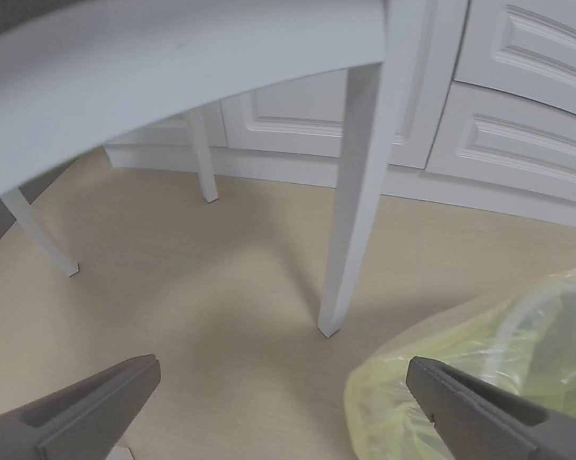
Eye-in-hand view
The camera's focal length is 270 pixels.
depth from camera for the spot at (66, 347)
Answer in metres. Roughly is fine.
About 0.35 metres from the camera.
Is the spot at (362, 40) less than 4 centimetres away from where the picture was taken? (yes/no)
No.
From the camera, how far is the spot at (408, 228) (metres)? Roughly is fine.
Its depth is about 0.51 metres.
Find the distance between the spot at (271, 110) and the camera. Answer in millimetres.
Looks like 481 millimetres.
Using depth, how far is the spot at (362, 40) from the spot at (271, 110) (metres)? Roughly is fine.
0.41 metres
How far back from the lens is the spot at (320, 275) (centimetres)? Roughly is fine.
The spot at (320, 275) sits about 45 centimetres away.
